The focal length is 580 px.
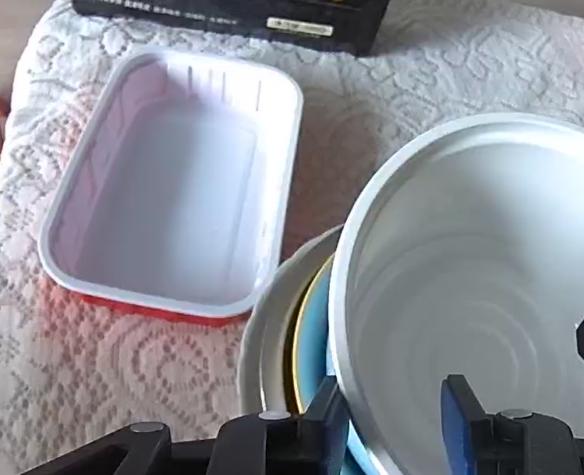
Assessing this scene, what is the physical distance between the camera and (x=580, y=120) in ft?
1.439

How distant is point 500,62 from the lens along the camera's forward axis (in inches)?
18.63

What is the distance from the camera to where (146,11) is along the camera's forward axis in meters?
0.404

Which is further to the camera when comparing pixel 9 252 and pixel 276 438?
pixel 9 252

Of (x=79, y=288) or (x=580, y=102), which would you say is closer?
(x=79, y=288)

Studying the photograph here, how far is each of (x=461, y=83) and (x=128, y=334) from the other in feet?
1.048

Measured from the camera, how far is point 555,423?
0.295 ft

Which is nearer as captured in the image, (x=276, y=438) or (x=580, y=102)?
(x=276, y=438)

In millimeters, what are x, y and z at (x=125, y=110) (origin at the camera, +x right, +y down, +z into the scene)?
(-106, -78, 348)

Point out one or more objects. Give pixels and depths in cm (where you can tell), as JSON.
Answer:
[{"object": "lace-covered table", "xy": [492, 68]}, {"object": "metal bowl", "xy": [262, 349]}, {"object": "largest bowl", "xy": [515, 279], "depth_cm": 20.0}, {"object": "rectangular tray", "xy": [174, 178], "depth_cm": 34.1}]

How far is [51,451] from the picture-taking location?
240 millimetres

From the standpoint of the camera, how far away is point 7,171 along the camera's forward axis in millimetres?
325

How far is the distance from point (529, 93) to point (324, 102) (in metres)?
0.184

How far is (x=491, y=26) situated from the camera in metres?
0.505

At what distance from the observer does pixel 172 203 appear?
0.330 metres

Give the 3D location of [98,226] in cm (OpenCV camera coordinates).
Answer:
(-10.9, -0.6, 31.4)
